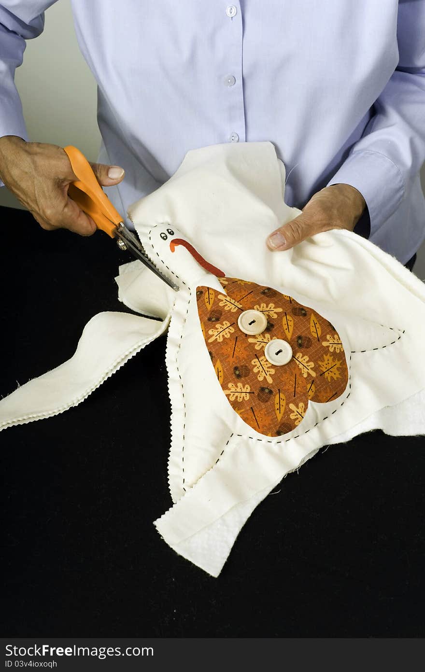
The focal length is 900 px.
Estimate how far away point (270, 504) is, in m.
0.895
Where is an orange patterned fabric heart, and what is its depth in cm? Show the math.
Location: (250, 359)
Opposite edges: (208, 287), (317, 401)
Size in the image = √((317 − 208)² + (401 − 287)²) = 158 px
True size ≈ 15.8 cm
Depth = focal length × true size ÷ size in the image = 900 × 15.8 ÷ 158 = 90.0 cm
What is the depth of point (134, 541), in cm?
86.6
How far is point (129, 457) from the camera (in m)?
0.925
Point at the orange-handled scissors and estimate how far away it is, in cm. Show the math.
Location: (105, 209)
Opposite edges: (63, 147), (176, 290)
Size in the image = √((176 − 63)² + (290 − 147)²) = 182 px
True size ≈ 19.9 cm
Depth = focal length × true size ÷ size in the image = 900 × 19.9 ÷ 182 = 98.4 cm
